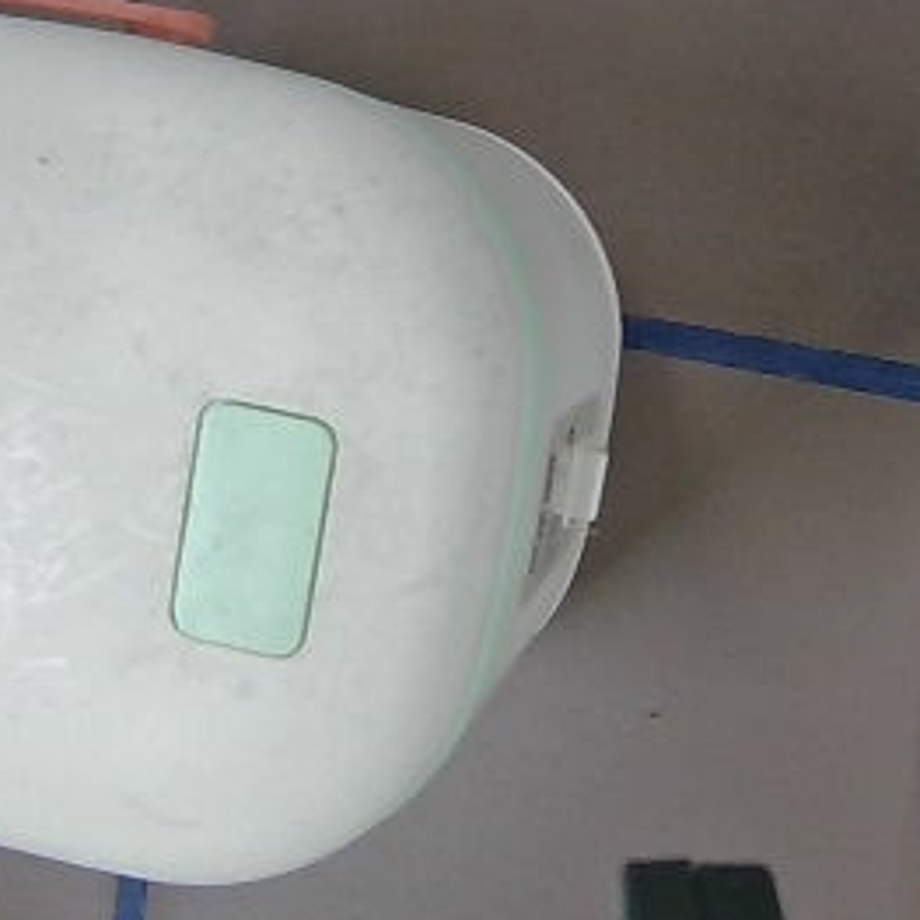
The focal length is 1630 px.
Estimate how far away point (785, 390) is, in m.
0.461
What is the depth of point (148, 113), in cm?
29.9
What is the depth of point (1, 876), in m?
0.530
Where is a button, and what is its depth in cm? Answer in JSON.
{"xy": [253, 529], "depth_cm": 29.7}
